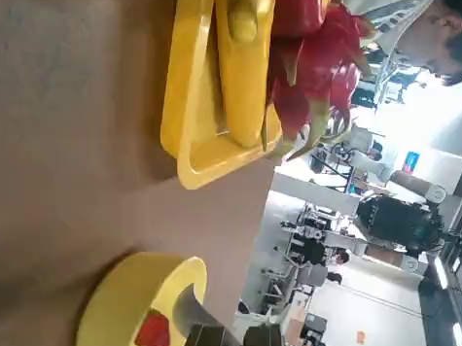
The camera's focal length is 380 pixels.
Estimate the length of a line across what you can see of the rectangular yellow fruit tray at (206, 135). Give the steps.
Real span ~ 12.4 cm
Edges: (174, 20), (222, 176)
Span in the image = sqrt((222 - 174)**2 + (176 - 20)**2) = 163 px
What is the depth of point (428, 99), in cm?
583.4
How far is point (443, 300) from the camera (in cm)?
628.9
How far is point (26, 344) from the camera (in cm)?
21.0
